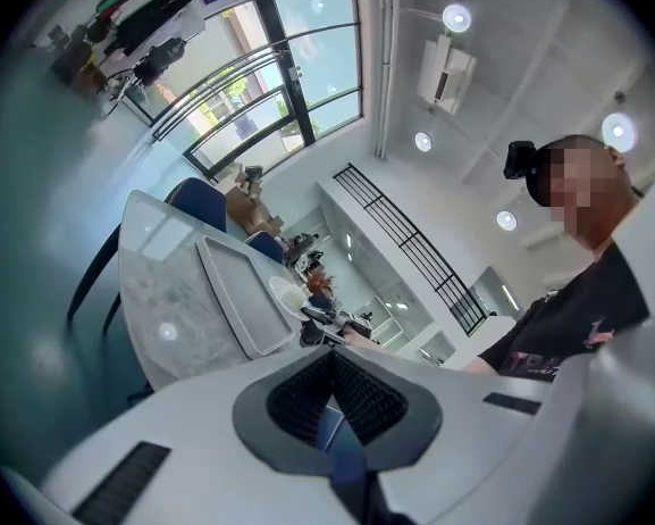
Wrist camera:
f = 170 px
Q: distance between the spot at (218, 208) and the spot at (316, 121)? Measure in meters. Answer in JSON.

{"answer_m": 4.36}

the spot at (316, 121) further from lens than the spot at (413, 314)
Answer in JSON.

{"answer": false}

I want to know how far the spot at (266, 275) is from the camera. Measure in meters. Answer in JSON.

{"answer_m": 0.86}

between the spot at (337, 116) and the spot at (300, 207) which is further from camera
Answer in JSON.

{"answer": "spot at (300, 207)"}

